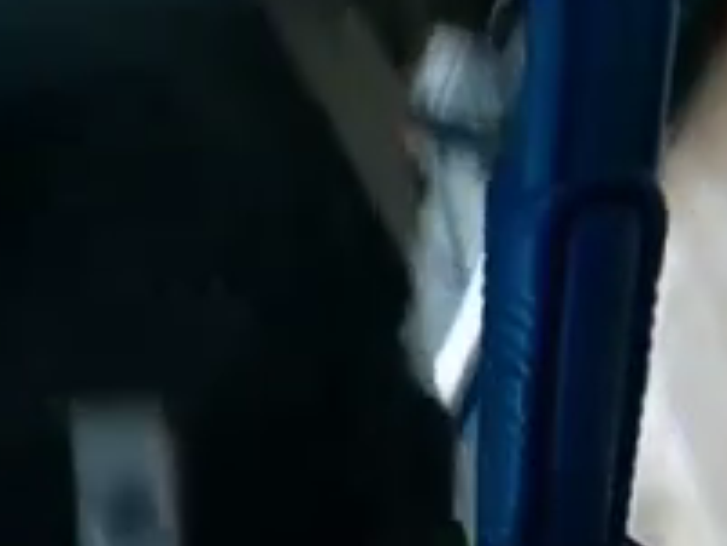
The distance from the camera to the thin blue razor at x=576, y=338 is 2.9 inches.
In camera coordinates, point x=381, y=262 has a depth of 4.7 inches.
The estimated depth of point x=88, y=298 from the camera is 4.6 inches.
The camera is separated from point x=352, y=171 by 4.6 inches.
